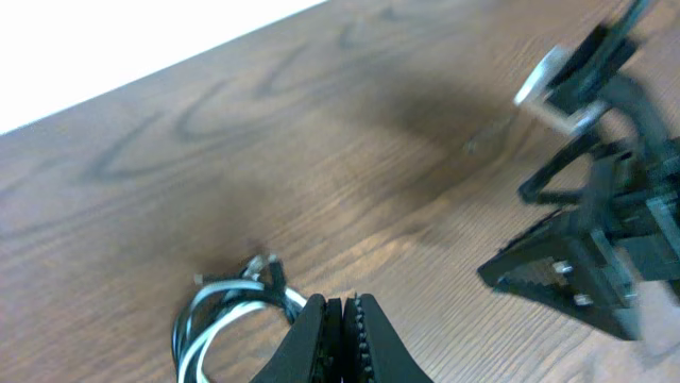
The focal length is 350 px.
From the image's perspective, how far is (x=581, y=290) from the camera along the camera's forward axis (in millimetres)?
169

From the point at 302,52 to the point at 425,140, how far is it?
19.9cm

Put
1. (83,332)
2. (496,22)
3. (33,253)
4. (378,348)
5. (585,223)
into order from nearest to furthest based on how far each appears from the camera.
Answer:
(378,348), (585,223), (83,332), (33,253), (496,22)

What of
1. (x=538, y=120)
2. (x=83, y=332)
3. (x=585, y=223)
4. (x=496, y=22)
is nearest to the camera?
(x=585, y=223)

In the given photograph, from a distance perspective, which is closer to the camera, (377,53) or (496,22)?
(377,53)

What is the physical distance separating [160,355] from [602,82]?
0.351m

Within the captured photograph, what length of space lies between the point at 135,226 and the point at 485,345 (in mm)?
342

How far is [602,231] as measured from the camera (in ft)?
0.516

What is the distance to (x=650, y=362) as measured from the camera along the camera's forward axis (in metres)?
0.314

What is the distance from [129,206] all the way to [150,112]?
0.382 ft

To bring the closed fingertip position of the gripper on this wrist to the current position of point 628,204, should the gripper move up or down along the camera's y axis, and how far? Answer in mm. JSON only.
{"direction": "up", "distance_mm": 28}

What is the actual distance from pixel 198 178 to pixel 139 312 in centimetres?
13.5

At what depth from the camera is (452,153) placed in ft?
1.308

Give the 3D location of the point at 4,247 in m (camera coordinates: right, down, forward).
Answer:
(-0.303, 0.050, 0.306)

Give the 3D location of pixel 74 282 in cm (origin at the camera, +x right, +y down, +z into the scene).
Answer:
(-23.4, 7.9, 29.9)

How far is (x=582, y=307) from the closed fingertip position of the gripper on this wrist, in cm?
15.5

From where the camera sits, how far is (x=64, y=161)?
349mm

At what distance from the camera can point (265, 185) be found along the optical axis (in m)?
0.359

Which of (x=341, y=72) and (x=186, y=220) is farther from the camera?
(x=341, y=72)

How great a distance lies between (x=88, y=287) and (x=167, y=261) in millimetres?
66

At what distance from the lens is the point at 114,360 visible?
0.275m

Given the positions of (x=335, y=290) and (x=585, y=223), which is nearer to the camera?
(x=585, y=223)

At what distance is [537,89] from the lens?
0.587ft

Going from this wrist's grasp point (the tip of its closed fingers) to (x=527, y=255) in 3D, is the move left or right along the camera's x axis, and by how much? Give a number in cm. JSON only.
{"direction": "right", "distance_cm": 10.0}

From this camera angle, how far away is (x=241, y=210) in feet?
1.129

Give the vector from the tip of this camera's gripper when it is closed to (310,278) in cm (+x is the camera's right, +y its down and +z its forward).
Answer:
(-2.9, 4.6, 22.5)

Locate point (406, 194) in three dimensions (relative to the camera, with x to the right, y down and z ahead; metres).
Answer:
(0.068, 0.002, 0.370)
